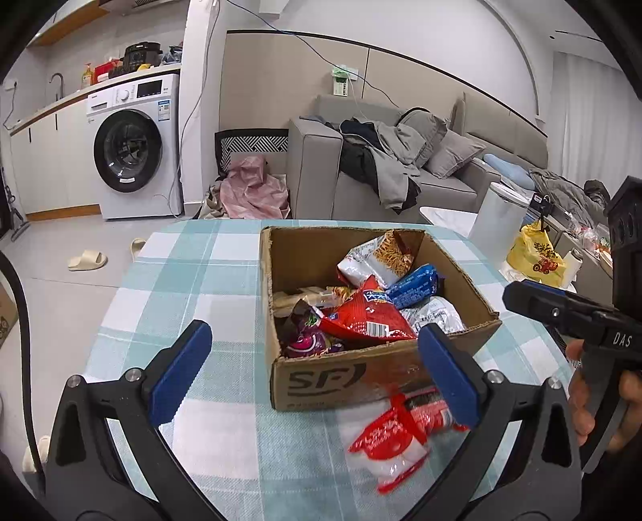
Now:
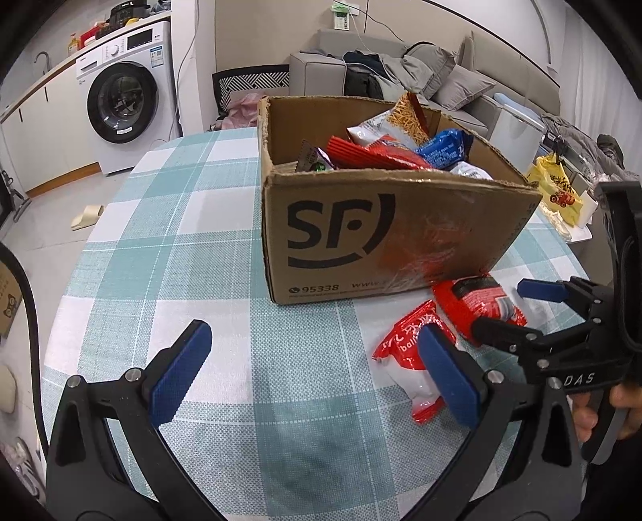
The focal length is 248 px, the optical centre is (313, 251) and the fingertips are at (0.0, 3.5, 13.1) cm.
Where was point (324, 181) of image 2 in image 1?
[316, 363]
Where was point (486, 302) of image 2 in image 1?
[430, 415]
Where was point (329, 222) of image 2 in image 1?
[318, 378]
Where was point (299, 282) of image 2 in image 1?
[294, 402]
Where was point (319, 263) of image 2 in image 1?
[310, 394]
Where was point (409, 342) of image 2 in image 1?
[374, 443]
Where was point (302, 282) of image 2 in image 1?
[297, 402]
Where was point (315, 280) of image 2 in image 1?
[306, 401]
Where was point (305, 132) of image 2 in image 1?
[301, 261]
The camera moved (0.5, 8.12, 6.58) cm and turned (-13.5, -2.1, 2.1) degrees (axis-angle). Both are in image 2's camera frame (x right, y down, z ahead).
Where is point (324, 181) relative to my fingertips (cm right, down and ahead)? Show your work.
In image 1: (316, 363)
Lens distortion: too large to triangulate
Depth by eye: about 13.0 cm
Right of the camera = (x - centre x) * depth / focal length = (324 - 313) * 13.0 / 248 = 0.6 cm
Down from the camera = (y - centre y) * depth / focal length = (181 - 251) * 13.0 / 248 = -3.7 cm
Offset = (right, down, depth) - fingertips = (0.6, -3.7, 13.0) - (0.0, 3.5, 13.1) = (0.6, -7.2, -0.1) cm
Would the fingertips close on that exact spot? no
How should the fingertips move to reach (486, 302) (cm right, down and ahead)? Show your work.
In image 1: (430, 415)
Lens distortion: too large to triangulate
Depth by eye: about 19.2 cm
Right of the camera: about 16.6 cm
Down from the camera: about 5.0 cm
Offset = (right, down, depth) - fingertips = (16.6, 5.0, 19.2) - (0.0, 3.5, 13.1) = (16.6, 1.5, 6.1) cm
Would the fingertips close on that exact spot? no
